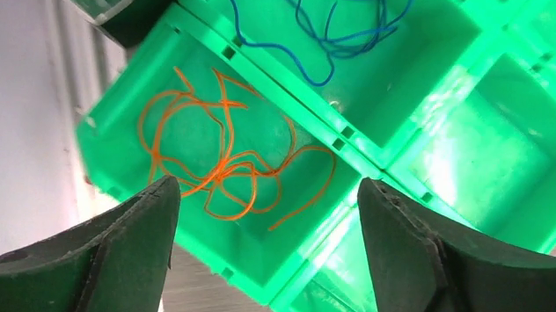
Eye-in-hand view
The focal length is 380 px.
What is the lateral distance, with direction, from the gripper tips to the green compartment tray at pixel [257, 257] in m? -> left: 0.015 m
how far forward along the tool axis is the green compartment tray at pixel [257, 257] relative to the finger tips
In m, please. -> about 0.034 m
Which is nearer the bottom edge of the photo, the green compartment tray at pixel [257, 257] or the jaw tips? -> the green compartment tray at pixel [257, 257]
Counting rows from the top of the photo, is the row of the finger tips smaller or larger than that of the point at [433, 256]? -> smaller
